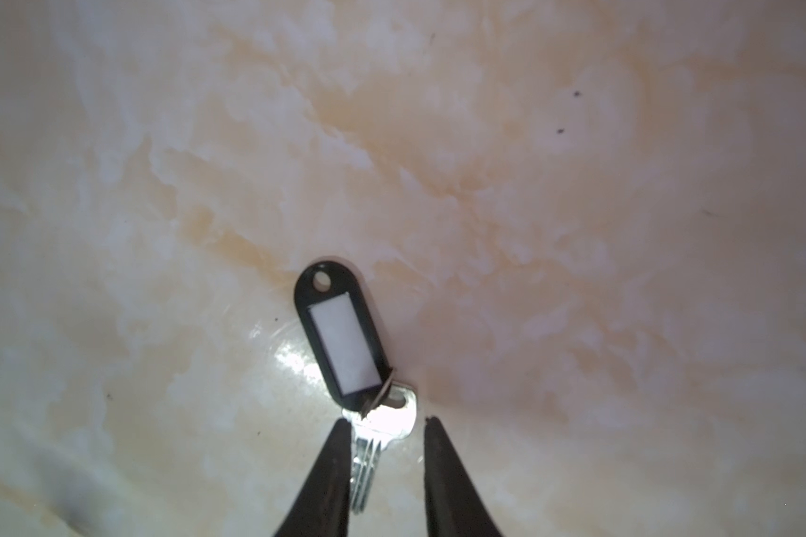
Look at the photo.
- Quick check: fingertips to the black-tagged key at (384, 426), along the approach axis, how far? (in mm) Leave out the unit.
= 11
